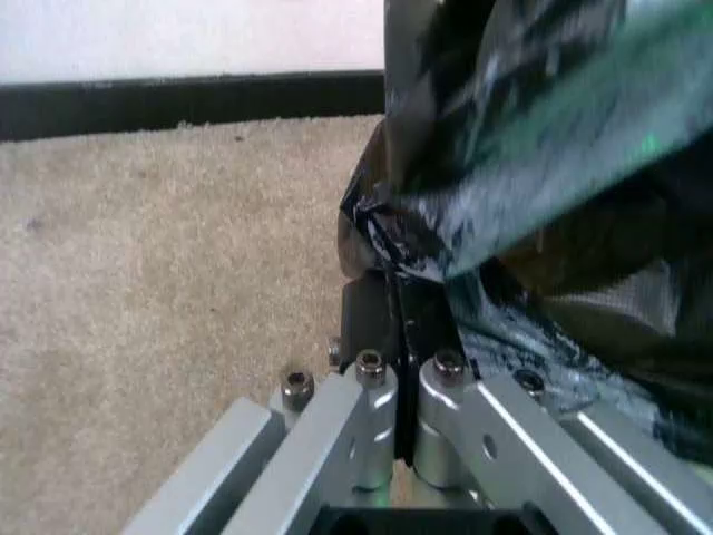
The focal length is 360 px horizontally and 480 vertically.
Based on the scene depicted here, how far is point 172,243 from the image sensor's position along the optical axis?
1.273ft

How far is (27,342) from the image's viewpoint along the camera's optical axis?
0.32 m

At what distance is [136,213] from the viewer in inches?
15.91

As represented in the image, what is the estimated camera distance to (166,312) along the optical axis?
346 mm

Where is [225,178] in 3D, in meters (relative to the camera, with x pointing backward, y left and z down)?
(-0.445, 0.160, -0.084)

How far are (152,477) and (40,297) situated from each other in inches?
7.52

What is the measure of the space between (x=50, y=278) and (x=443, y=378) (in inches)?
16.44

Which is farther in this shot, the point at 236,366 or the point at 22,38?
the point at 22,38

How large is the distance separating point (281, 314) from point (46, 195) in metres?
0.30

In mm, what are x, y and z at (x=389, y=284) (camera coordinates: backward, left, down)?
(-123, -12, 4)

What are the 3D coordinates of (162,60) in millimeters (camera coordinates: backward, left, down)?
(-441, 238, -193)

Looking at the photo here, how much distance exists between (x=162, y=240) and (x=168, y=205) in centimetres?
4.2

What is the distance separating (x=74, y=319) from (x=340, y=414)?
14.41 inches

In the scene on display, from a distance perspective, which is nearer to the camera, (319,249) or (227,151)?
(319,249)

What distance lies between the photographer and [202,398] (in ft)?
1.00

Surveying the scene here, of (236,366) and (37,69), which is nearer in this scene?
(236,366)

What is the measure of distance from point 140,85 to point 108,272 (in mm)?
195

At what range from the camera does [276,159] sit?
0.47 meters

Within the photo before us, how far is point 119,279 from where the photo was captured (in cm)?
36.0

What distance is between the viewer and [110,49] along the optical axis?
42.2 cm

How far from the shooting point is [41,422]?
0.930ft
